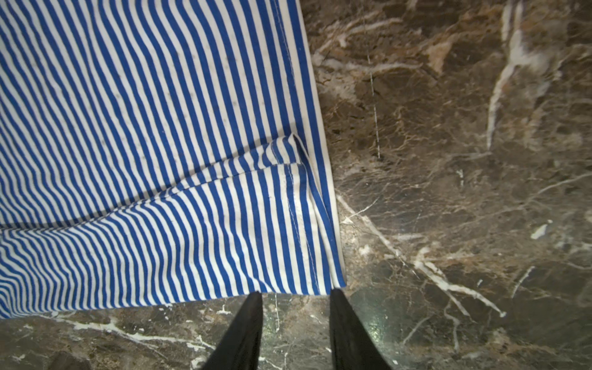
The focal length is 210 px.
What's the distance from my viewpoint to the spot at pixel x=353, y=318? 7.5 centimetres
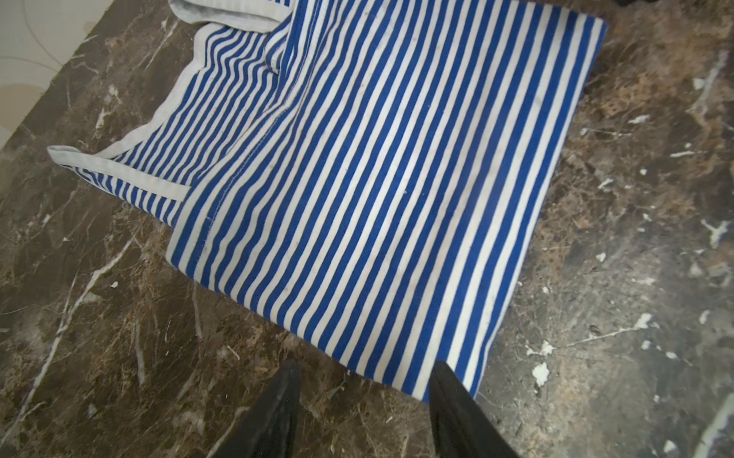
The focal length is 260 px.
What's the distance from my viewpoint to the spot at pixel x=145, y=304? 19.2 centimetres
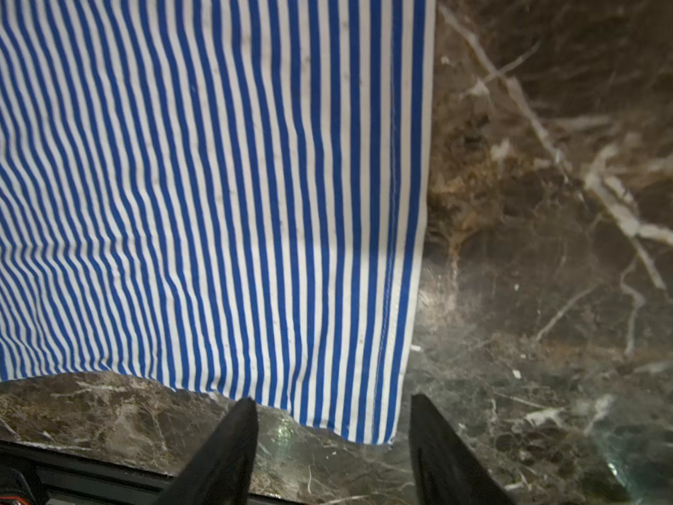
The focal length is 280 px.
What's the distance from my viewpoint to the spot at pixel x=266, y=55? 13.2 centimetres
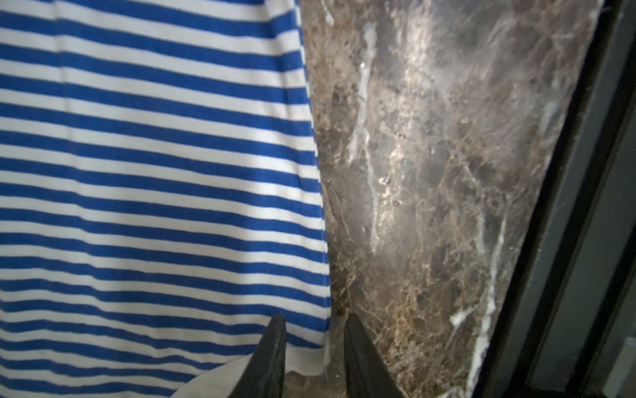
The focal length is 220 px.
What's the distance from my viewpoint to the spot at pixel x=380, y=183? 9.2 centimetres
